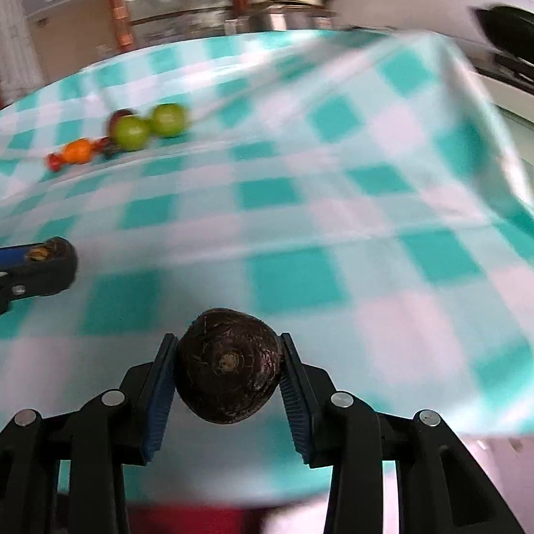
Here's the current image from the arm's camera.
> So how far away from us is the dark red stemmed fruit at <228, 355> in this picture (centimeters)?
9.9 centimeters
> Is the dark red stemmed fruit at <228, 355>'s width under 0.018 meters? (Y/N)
N
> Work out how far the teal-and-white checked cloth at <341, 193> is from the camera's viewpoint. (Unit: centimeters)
24.7 centimeters
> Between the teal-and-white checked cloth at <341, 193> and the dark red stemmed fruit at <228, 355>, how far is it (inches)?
8.1 inches
